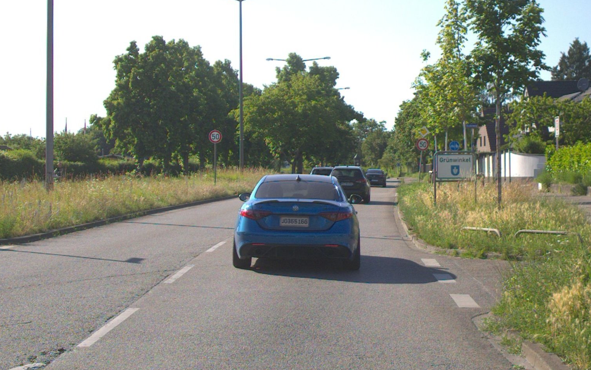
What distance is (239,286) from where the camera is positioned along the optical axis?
17666 millimetres

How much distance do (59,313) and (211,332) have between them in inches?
90.6

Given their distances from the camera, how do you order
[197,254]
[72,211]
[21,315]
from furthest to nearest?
1. [72,211]
2. [197,254]
3. [21,315]

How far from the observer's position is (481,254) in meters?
23.1

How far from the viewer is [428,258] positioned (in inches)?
910

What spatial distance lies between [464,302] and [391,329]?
2.91 meters

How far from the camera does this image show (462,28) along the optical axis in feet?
121

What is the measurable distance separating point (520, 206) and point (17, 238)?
10.6 m

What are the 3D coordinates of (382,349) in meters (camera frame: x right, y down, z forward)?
(0.77, 1.44, 11.82)

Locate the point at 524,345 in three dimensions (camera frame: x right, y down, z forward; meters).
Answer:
(2.04, 1.42, 11.91)

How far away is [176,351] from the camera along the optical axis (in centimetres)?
1146

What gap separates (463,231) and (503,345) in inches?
481

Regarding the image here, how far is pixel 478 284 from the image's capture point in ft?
60.4

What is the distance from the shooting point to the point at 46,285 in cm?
1732

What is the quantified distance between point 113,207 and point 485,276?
17.1 metres

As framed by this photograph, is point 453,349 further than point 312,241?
No

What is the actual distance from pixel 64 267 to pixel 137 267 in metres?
1.12

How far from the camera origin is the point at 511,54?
90.6 feet

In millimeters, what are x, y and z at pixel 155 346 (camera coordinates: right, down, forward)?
(-1227, 1404, 11693)

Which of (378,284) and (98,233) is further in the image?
(98,233)

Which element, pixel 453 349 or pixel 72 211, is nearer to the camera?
pixel 453 349

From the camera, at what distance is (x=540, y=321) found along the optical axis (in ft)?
40.5

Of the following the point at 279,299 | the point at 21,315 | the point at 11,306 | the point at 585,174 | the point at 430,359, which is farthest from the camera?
the point at 585,174
